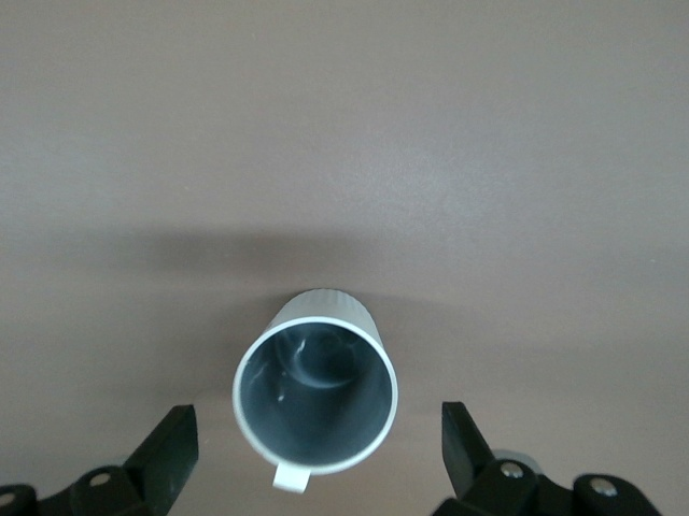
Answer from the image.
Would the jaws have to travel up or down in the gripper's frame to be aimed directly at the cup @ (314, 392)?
down

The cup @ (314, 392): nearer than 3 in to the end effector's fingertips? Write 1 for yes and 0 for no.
0

